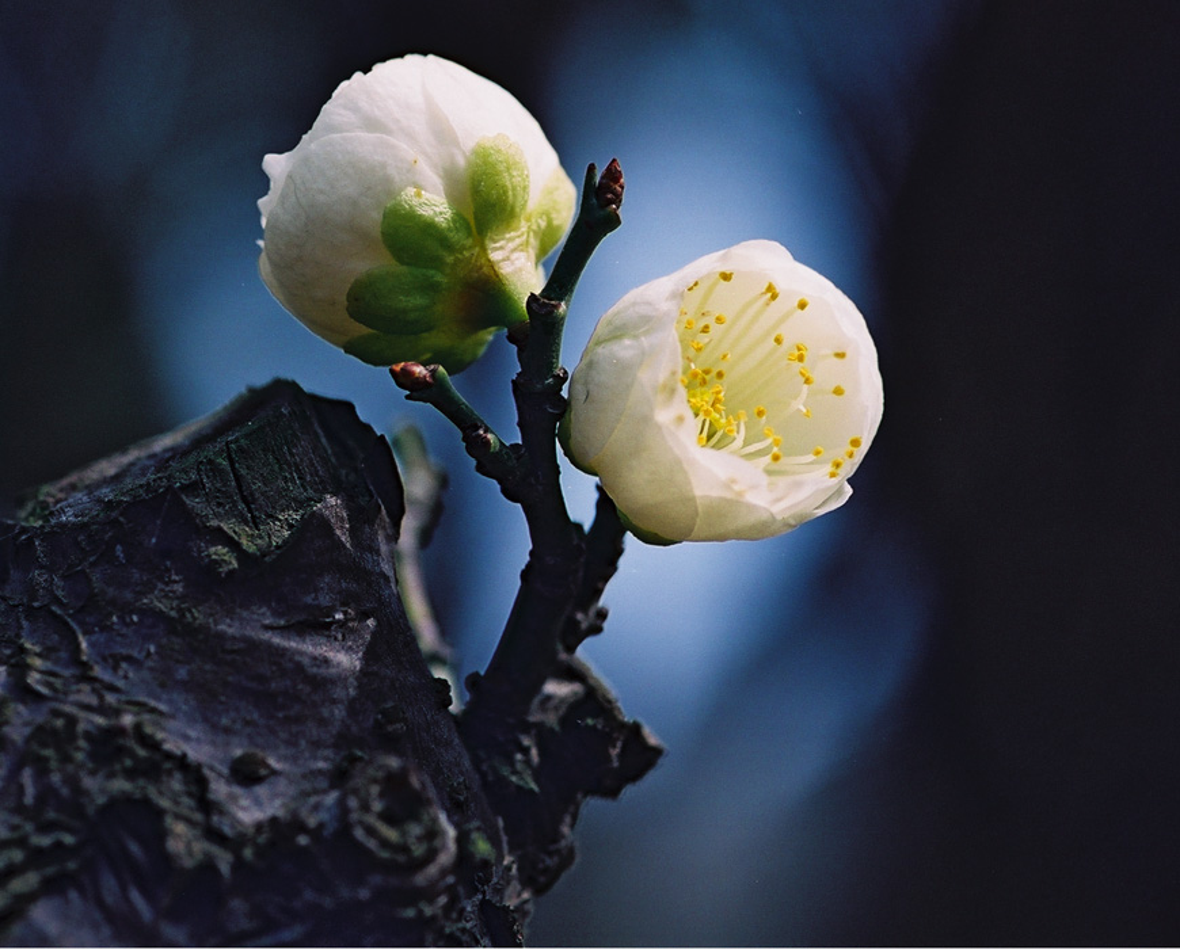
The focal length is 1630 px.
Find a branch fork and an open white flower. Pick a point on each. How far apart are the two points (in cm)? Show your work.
Branch fork: pixel (536, 480), depth ≈ 10.3 cm
Open white flower: pixel (724, 397), depth ≈ 11.2 cm
Gap across the image ≈ 1.4 cm
Depth gap = 11.2 − 10.3 = 0.9 cm
Total distance = √(gap across the image² + depth gap²) = √(1.4² + 0.9²) = 1.7 cm
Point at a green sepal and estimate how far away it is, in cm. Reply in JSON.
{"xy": [497, 183], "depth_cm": 10.5}
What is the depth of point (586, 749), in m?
0.12
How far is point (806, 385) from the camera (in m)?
0.11
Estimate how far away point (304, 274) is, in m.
0.10
